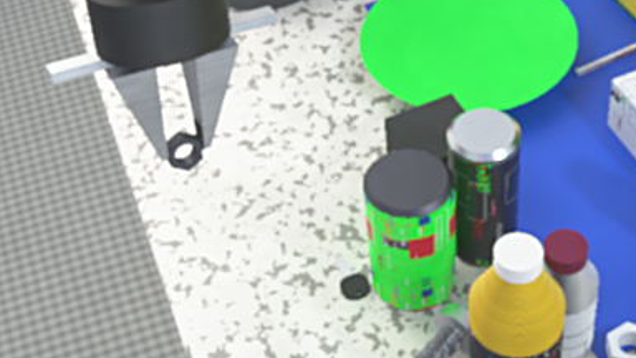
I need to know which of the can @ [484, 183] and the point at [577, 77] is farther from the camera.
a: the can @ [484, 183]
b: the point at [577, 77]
b
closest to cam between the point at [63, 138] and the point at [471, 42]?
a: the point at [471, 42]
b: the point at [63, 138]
a
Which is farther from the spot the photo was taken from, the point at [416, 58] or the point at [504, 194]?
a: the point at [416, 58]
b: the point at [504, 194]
a
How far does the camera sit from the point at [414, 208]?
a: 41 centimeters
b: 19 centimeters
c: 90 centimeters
c
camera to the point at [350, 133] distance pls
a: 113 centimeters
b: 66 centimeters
a
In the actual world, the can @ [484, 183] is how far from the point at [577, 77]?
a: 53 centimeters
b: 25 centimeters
b
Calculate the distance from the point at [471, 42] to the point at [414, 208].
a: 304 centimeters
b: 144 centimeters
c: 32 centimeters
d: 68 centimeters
c
